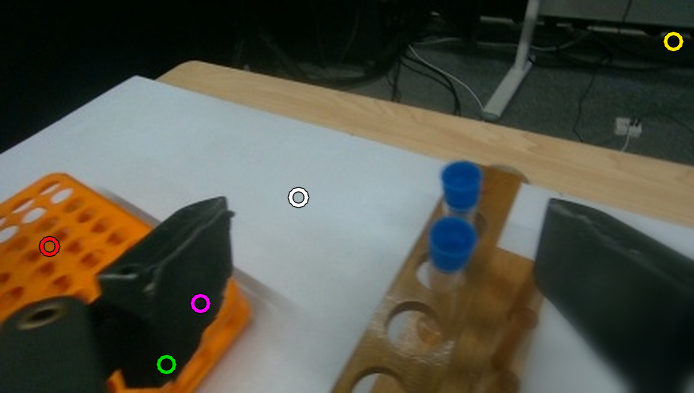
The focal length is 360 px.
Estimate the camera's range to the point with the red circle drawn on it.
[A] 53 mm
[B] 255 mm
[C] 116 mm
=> B
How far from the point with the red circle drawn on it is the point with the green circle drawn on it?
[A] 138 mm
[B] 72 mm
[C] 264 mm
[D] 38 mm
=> C
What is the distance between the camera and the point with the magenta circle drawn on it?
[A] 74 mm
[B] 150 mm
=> A
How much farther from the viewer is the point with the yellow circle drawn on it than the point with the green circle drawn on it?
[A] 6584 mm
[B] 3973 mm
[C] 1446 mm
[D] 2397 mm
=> C
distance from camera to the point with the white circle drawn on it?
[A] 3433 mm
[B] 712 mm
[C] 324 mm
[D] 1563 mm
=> C
